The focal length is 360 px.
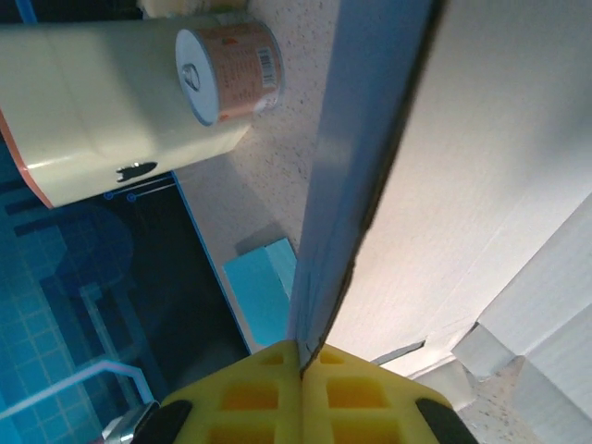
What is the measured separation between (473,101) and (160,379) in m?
0.784

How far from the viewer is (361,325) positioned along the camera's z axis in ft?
0.420

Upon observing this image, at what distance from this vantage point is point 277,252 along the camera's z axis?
0.388m

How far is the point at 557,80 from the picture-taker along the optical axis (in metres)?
0.079

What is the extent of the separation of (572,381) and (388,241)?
0.486 ft

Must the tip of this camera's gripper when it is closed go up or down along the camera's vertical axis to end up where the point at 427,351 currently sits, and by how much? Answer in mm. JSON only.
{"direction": "down", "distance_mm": 35}

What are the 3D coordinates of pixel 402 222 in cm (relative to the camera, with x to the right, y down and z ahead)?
(2.7, -0.1, 9.4)

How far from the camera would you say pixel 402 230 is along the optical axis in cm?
9.7

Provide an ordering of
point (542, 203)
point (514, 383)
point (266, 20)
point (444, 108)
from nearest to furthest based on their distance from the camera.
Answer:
point (444, 108)
point (542, 203)
point (514, 383)
point (266, 20)

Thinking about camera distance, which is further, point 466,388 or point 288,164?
point 288,164

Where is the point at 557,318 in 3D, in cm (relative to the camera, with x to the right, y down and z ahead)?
(12.1, 4.3, 16.7)

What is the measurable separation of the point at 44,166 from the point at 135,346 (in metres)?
0.535

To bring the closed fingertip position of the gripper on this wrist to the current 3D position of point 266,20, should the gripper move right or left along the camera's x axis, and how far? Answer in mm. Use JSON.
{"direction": "left", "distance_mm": 26}

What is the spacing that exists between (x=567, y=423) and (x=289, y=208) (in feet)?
0.874

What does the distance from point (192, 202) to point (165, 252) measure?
0.474 feet

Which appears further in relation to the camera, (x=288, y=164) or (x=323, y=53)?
(x=288, y=164)

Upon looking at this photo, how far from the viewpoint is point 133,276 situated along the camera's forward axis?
0.729 m

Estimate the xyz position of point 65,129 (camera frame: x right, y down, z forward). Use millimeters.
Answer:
(-179, -74, 277)

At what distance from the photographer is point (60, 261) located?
681mm

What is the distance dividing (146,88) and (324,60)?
0.531 ft

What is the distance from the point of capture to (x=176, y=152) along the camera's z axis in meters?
0.353

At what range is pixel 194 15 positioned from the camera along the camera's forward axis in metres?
0.282

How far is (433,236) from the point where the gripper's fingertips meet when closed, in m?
0.052

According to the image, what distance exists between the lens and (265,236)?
0.453 metres

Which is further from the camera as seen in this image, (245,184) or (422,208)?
(245,184)

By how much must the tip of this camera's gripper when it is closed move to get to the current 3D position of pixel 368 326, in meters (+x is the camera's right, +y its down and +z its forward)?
(0.025, 0.002, 0.039)

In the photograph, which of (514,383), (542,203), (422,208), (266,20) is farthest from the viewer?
(266,20)
